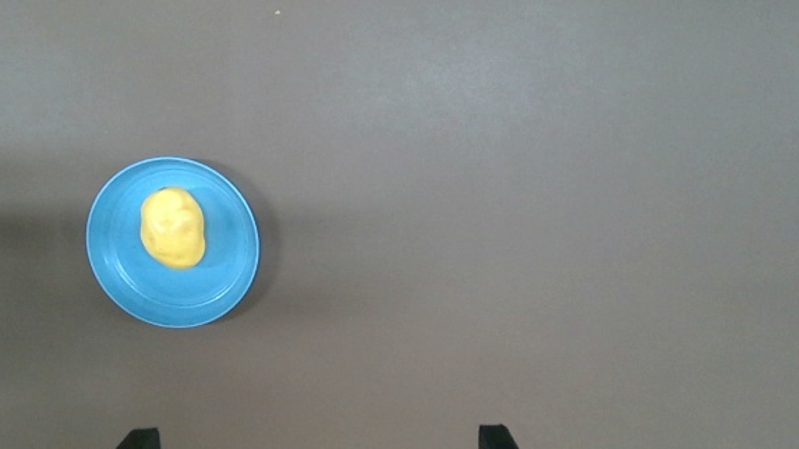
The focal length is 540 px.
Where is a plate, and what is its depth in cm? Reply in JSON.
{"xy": [168, 299], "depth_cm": 63.1}
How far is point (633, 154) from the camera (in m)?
0.601
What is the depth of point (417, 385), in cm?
65.4
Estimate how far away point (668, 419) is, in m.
0.656
